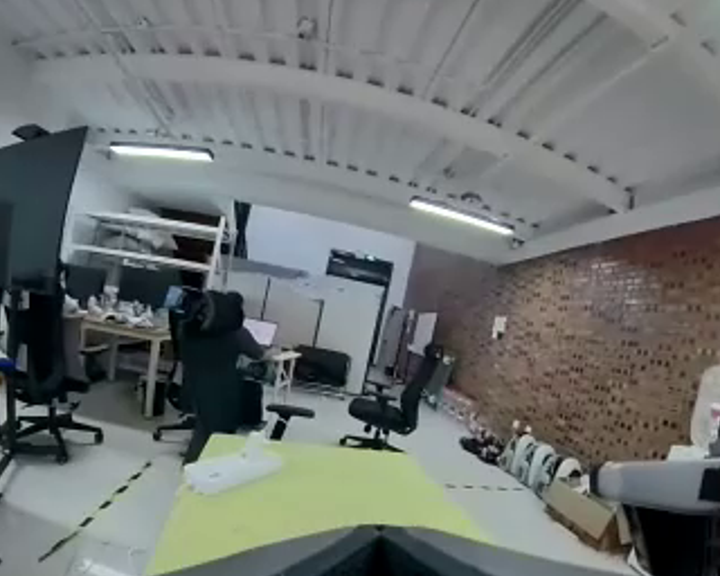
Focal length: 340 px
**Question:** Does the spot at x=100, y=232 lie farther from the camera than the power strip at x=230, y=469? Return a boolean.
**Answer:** True

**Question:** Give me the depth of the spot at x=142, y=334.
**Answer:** 2.4 m.

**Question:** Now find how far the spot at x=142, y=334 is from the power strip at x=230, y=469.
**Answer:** 2.3 m.

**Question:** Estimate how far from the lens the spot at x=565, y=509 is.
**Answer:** 1.8 m.

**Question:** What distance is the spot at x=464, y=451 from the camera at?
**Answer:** 3.2 m.

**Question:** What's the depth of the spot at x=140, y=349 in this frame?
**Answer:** 4.3 m.

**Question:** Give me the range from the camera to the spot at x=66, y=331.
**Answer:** 1.5 m.

